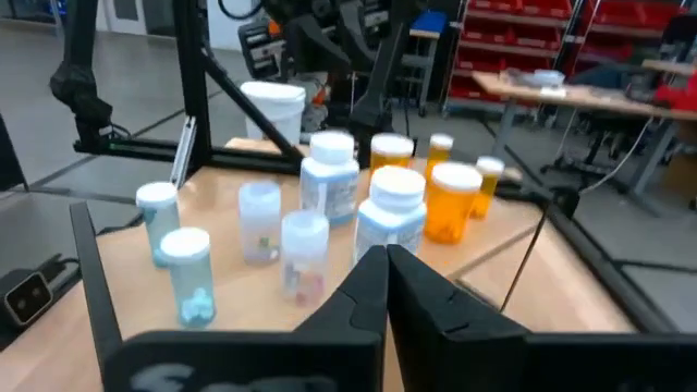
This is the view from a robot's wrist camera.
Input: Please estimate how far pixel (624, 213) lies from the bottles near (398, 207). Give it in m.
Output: About 3.088 metres.
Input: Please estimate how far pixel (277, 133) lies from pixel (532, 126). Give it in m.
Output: About 4.477 metres.
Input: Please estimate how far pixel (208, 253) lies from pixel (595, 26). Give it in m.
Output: About 4.895 metres.
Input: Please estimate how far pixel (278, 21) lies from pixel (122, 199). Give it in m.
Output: About 2.192 metres.
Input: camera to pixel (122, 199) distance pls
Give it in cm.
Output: It's about 211.4 centimetres away.
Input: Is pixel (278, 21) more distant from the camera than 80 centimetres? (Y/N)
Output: N.
